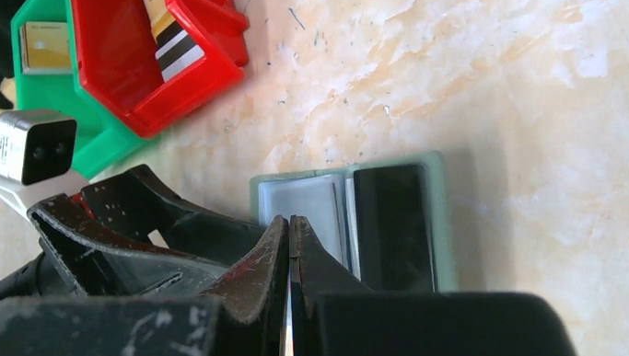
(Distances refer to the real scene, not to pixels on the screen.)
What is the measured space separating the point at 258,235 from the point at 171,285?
2.81 inches

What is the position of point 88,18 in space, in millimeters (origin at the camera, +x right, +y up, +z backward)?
(-189, 134, -321)

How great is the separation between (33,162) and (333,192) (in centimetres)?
18.6

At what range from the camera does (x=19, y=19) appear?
38.2 cm

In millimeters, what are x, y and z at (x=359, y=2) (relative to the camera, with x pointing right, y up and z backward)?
(30, 116, -261)

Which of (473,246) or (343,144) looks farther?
(343,144)

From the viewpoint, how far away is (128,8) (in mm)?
359

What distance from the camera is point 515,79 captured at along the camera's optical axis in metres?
0.21

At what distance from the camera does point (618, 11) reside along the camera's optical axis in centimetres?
18.5

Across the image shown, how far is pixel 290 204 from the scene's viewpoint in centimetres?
27.1

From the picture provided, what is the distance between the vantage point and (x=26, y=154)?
0.755ft

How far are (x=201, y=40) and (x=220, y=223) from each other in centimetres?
12.7

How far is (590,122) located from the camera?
0.623 feet

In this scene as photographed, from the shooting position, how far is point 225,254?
11.38 inches

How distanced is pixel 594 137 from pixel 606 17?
5.7 centimetres

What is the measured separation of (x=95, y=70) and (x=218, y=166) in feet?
0.41

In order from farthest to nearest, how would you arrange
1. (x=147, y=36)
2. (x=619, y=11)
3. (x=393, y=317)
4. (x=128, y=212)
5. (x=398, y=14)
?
(x=147, y=36)
(x=128, y=212)
(x=398, y=14)
(x=619, y=11)
(x=393, y=317)

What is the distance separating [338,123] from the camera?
0.27 meters

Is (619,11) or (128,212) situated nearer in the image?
(619,11)

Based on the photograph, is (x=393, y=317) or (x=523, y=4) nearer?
(x=393, y=317)

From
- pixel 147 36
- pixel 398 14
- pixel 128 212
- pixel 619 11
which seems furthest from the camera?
pixel 147 36

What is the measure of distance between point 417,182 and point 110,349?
0.673 feet

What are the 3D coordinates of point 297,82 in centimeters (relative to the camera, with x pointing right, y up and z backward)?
(-1.2, 6.9, -28.6)
